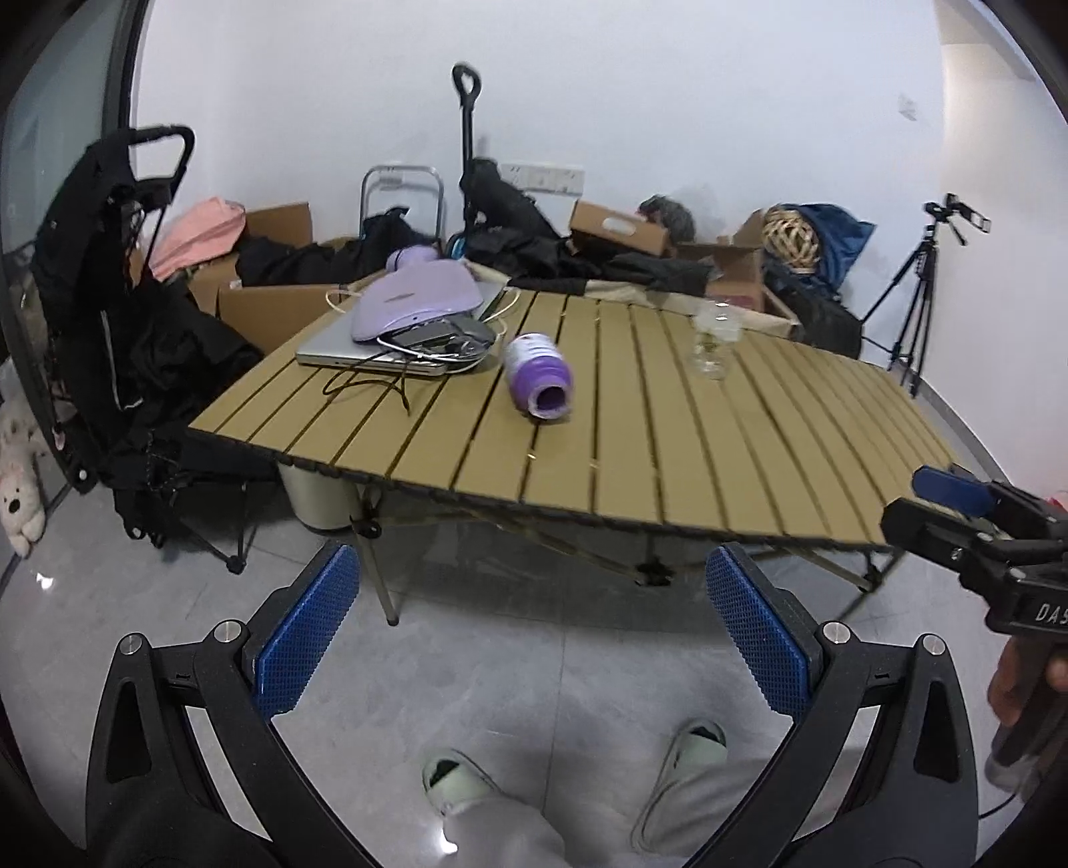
How much is the width of the purple bottle in metres?
Around 0.06 m.

At what distance from the camera does the desk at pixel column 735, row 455 appear in metres?
Around 0.40 m.

Let me know the length of the purple bottle. Answer in metres.
Around 0.10 m.

From the camera, how far is the purple bottle in metres?
Around 0.39 m.

Estimate, in the real 3D scene, the distance from the purple bottle at pixel column 538, row 376 to the desk. Answer in metres.
Around 0.23 m.

